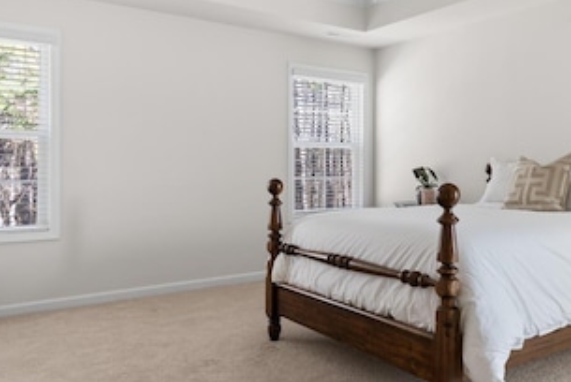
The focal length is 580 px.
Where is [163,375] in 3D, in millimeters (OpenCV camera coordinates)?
(-589, 922, 3027)

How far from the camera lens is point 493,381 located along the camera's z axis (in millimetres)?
2110

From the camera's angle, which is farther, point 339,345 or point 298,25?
point 298,25

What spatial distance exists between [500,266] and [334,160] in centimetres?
360

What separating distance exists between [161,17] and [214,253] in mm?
1997

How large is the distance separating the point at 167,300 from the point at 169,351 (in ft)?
4.24

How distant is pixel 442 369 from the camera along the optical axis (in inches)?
88.0

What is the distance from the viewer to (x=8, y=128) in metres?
4.36

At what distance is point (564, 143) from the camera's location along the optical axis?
4.09m

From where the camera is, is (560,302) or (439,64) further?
(439,64)

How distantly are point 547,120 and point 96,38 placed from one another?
138 inches

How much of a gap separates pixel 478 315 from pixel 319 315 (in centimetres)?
107

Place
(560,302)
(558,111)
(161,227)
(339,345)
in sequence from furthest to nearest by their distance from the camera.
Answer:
1. (161,227)
2. (558,111)
3. (339,345)
4. (560,302)

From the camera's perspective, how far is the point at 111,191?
4.69m

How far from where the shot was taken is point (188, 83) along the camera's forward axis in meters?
4.95

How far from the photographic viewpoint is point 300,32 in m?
5.30

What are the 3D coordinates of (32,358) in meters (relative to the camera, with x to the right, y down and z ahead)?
(-1.34, 0.90, 3.36)

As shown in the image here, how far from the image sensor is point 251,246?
531 cm

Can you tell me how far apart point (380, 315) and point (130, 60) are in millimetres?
3087

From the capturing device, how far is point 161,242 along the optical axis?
16.1 feet

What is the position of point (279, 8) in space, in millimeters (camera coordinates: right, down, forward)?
(-24, -1488, 4739)

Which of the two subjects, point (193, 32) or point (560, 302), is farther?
point (193, 32)

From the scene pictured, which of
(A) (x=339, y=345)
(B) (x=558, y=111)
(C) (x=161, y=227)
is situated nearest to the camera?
(A) (x=339, y=345)
